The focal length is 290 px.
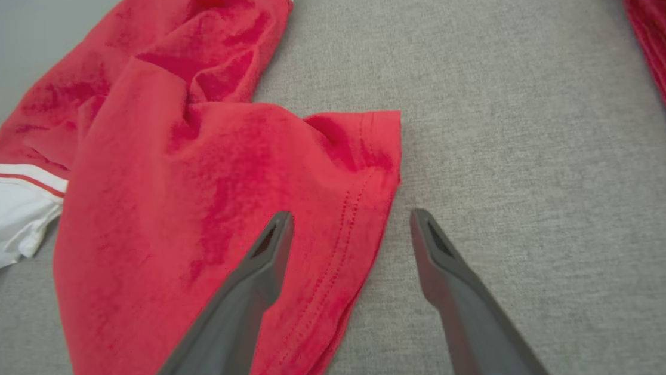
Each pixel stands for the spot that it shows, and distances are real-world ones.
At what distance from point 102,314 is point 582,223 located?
226 mm

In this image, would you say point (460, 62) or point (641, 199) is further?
point (460, 62)

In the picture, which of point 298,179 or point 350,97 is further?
point 350,97

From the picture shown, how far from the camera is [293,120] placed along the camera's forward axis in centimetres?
15.4

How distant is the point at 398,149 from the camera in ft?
0.46

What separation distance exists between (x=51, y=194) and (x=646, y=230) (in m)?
0.32

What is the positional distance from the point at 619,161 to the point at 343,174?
123 millimetres

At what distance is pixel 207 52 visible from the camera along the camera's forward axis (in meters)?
0.20

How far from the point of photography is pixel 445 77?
0.548ft

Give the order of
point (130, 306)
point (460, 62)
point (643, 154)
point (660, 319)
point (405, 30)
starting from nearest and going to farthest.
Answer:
point (660, 319) < point (643, 154) < point (130, 306) < point (460, 62) < point (405, 30)

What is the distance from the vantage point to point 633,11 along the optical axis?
152 mm

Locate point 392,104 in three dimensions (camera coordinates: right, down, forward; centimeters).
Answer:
(3.4, -4.7, 16.8)

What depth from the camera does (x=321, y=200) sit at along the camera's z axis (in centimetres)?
14.0

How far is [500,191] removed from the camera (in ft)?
0.43

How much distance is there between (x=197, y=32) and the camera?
0.662 ft

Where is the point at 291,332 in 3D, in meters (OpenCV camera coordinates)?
(-0.018, 0.062, 0.125)

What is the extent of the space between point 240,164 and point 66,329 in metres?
0.12

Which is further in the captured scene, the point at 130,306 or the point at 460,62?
the point at 460,62

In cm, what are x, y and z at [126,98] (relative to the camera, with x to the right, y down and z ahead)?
(-12.4, -5.4, 17.7)

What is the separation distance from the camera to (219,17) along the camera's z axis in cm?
20.5

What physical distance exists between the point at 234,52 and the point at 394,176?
145 millimetres

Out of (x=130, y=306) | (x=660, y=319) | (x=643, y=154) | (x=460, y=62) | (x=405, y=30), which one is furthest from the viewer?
(x=405, y=30)

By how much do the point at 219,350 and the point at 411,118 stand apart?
0.457ft
